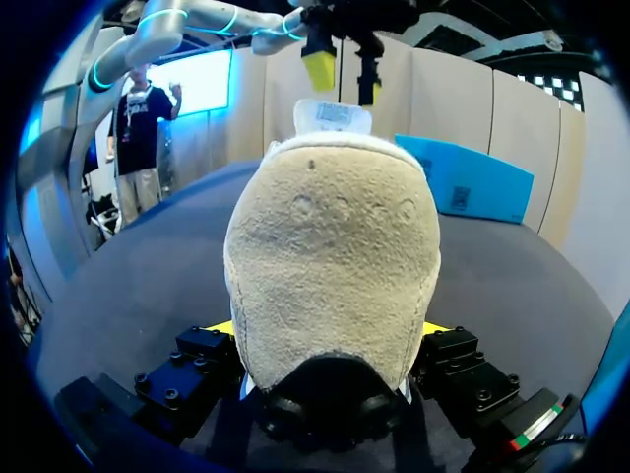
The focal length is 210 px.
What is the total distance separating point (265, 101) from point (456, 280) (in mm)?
2084

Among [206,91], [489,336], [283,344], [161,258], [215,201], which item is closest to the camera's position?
[283,344]

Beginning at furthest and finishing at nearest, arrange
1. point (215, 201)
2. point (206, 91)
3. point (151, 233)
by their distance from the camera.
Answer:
1. point (206, 91)
2. point (215, 201)
3. point (151, 233)

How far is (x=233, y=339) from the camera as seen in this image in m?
0.081

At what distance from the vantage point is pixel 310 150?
5.6 cm

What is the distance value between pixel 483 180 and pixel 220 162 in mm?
2161

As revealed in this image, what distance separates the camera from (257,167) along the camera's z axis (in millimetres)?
696

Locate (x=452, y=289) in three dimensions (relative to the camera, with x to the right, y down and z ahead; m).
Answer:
(0.126, 0.047, 0.181)

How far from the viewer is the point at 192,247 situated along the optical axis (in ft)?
0.737

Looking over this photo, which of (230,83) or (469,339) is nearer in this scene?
(469,339)

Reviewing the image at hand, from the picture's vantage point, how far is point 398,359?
62 millimetres

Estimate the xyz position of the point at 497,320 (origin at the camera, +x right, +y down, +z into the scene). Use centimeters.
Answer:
(16.1, 7.4, 13.8)

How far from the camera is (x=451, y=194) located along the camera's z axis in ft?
1.132

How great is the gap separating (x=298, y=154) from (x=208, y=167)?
228.3 cm

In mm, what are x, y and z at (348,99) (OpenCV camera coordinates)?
(157, -1109, 1321)

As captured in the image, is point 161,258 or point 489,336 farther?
point 161,258

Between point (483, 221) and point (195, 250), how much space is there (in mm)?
522

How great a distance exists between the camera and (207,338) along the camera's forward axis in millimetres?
70

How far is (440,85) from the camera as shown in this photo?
1.241 m

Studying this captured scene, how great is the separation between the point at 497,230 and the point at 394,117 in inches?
61.82

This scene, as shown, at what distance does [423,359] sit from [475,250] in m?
0.251

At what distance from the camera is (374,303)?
2.32 inches

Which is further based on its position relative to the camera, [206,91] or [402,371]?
[206,91]
